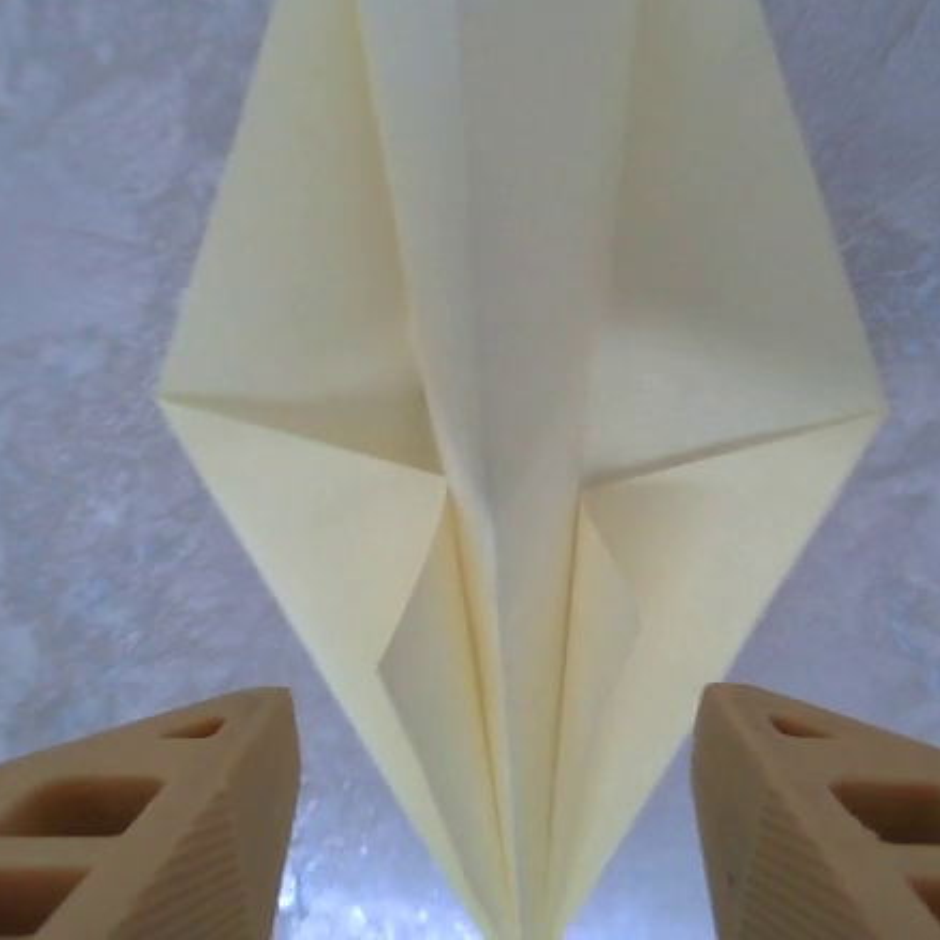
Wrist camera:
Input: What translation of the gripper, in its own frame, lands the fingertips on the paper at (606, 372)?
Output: right 0.019 metres; up 0.010 metres; forward 0.075 metres
